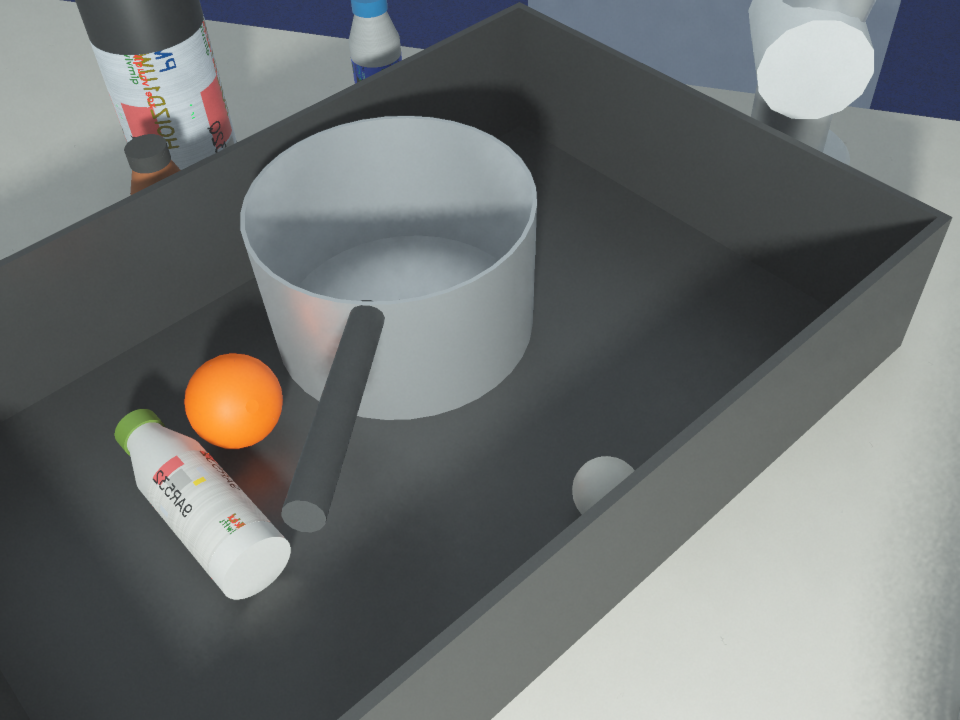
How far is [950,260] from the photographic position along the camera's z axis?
2.542 ft

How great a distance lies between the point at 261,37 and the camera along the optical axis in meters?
1.048

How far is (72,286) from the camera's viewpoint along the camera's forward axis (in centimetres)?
67.8

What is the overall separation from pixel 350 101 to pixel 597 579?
42.1 cm

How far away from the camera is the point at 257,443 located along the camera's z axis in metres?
0.676

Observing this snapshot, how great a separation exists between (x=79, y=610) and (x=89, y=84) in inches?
24.02

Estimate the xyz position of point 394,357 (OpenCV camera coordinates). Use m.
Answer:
(-0.055, -0.002, 0.635)

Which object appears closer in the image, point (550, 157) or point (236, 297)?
point (236, 297)

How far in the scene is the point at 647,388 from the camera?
69.5cm

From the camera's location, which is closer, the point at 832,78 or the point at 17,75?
the point at 832,78

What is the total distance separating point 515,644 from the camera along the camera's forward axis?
1.658 feet

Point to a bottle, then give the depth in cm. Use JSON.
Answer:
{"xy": [203, 506], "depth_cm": 58.7}

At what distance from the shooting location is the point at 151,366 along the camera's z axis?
2.391 ft

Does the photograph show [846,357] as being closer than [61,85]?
Yes

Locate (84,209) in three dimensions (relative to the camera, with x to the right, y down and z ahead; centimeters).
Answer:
(-34.6, -13.2, 86.2)

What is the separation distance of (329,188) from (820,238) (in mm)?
366

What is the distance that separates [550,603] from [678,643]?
10.6cm

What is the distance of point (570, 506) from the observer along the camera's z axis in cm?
63.1
